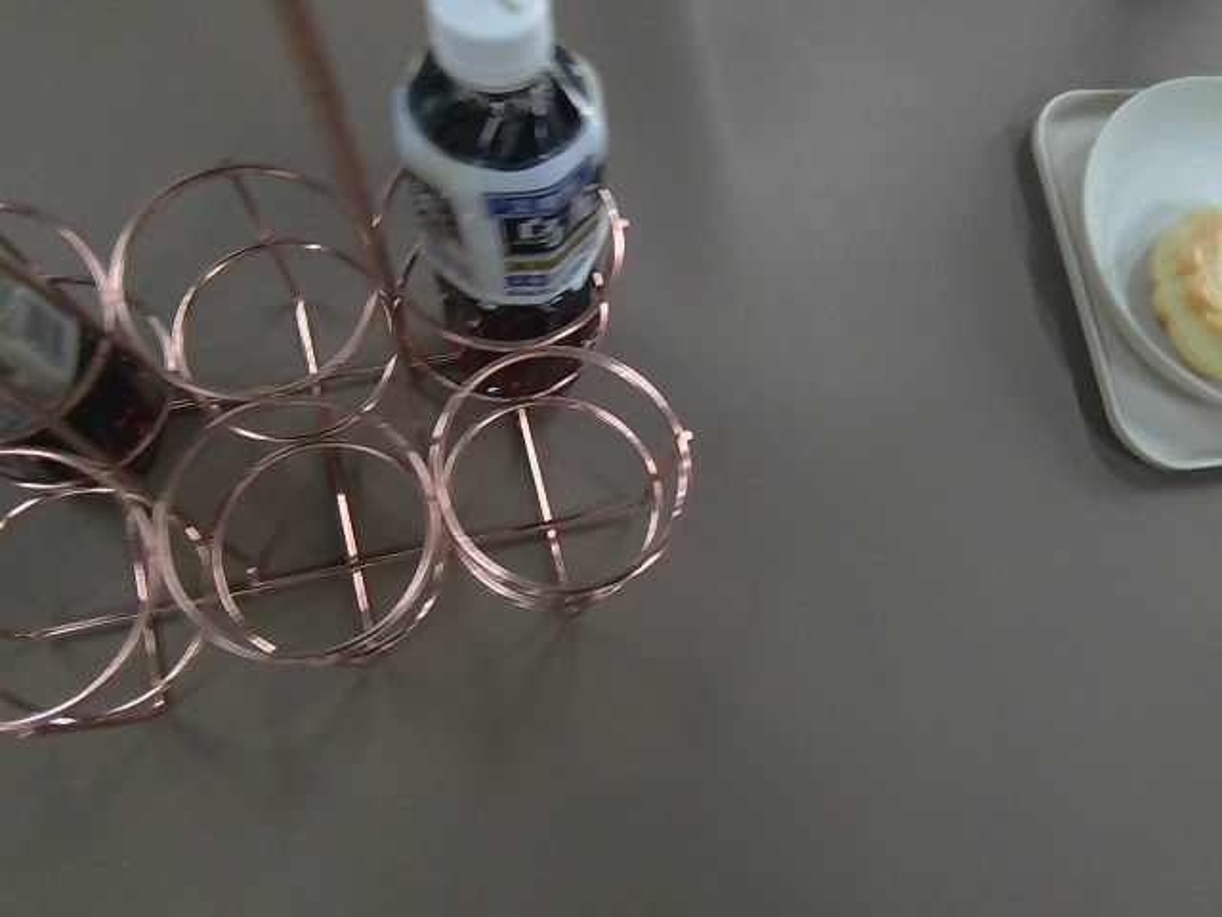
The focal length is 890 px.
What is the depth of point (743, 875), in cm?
37.1
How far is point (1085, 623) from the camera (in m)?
0.416
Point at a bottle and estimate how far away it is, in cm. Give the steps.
Pixel: (499, 119)
Endpoints: (406, 172), (601, 168)
Size in pixels = √((601 - 406)² + (172 - 168)²) = 195 px
Physical size ≈ 6.3 cm
Depth = focal length × physical size / size in pixels = 890 × 6.3 / 195 = 28.8 cm
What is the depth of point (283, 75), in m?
0.454
